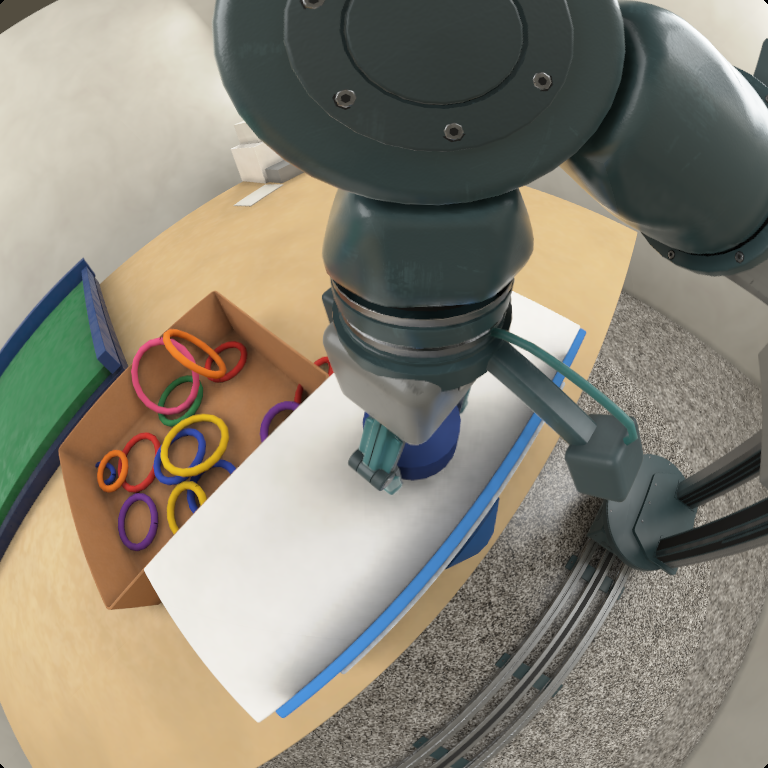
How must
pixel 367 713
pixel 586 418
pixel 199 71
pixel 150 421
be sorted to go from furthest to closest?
1. pixel 199 71
2. pixel 367 713
3. pixel 150 421
4. pixel 586 418

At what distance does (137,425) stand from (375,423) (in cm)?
75.6

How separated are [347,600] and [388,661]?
28.7 cm

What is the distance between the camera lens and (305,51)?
27mm

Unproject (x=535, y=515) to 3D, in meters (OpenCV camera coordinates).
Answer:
(0.586, 0.508, 1.096)

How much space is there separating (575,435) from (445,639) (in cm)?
119.4

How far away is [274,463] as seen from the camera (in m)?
0.273

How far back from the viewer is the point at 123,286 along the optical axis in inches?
41.65

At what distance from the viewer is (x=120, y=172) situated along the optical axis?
4.220 feet

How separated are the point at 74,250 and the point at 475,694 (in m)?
3.105

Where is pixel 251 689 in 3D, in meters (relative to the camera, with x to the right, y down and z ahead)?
(-0.105, 0.242, 0.161)

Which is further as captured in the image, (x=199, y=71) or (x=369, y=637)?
(x=199, y=71)

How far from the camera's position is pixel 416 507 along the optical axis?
9.44 inches

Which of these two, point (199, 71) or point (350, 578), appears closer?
point (350, 578)

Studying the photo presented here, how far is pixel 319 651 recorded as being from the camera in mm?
182

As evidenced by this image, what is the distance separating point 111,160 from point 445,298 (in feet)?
8.163

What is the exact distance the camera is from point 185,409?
62.4 cm

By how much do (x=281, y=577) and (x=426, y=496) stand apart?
0.134m

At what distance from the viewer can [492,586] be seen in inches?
38.40

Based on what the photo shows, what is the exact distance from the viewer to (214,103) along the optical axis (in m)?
1.462

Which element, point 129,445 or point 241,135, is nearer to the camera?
point 129,445

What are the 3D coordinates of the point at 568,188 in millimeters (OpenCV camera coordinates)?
(1116, -1183, 1502)

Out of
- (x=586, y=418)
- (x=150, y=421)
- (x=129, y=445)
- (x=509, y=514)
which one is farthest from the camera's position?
(x=150, y=421)
